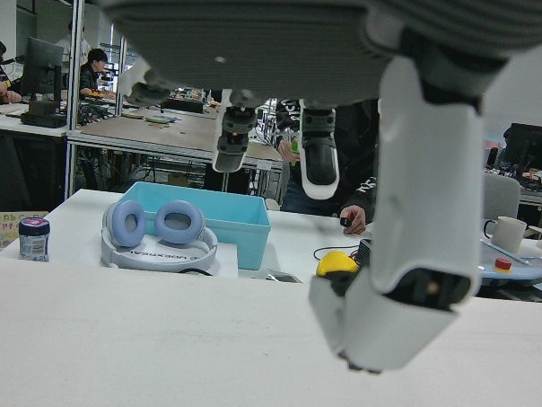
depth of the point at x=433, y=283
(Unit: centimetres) 7.1 centimetres
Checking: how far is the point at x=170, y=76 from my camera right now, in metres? 0.094 metres
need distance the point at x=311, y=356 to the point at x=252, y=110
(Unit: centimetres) 35.4 centimetres
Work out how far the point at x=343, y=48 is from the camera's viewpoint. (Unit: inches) 3.2 inches
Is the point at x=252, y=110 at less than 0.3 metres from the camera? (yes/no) yes
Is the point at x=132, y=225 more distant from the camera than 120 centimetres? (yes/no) no
